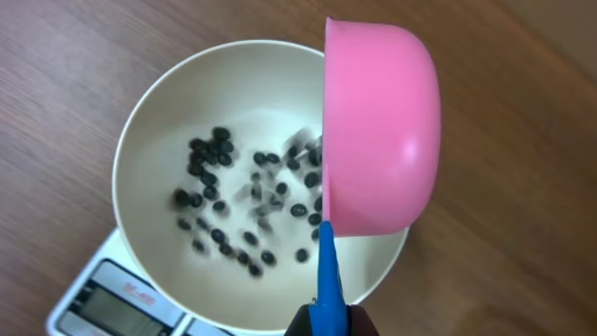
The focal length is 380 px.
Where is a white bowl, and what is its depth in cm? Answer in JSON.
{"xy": [245, 87], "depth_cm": 24.9}
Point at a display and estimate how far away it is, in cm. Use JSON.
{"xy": [107, 309], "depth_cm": 25.4}
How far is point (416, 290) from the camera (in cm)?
32.9
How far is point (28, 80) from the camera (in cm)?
28.4
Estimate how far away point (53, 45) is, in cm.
29.2
